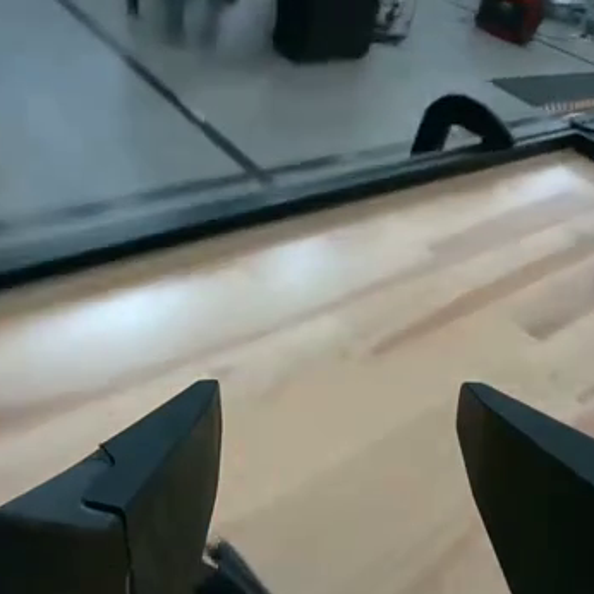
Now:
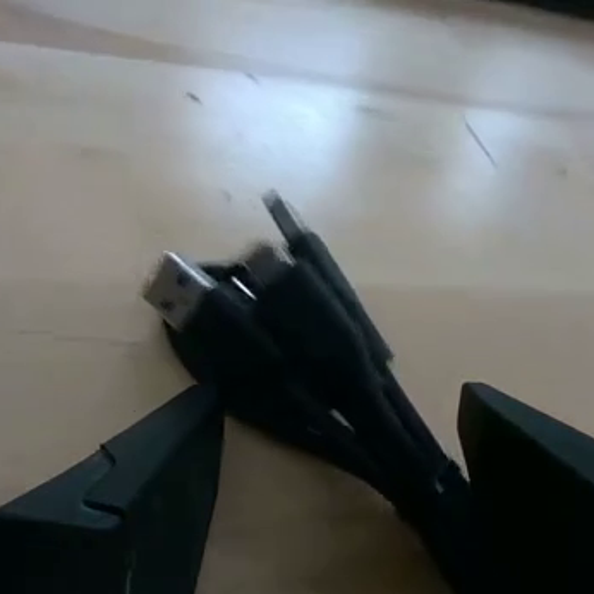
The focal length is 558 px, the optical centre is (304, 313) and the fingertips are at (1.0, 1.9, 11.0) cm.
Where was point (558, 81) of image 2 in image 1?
[325, 275]
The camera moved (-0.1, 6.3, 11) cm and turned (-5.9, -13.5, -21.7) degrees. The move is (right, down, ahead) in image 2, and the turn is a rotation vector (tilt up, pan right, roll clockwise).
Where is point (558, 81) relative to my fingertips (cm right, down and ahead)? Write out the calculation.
In image 1: (325, 275)
Lens distortion: small
Without the rotation = (325, 275) rotated by (5.9, 13.5, 21.7) degrees = (483, 252)
Parallax in y = 252 − 81 = 171 px
Pixels from centre = 252 − 313 = -61 px
Depth = (focal length × move down − pixels from centre × move ahead) / parallax = (558 × 6.3 − (-61) × 11) / 171 = (3515.4 − (-671)) / 171 = 4186.4 / 171 = 24.5 cm
Right of the camera ≈ 11.3 cm
Down from the camera ≈ -10.3 cm
From the fingertips = (right, down, depth) − fingertips = (11.3, -10.3, 24.5) − (1.0, 1.9, 11.0) = (10.3, -12.2, 13.5) cm
Between the fingers? no
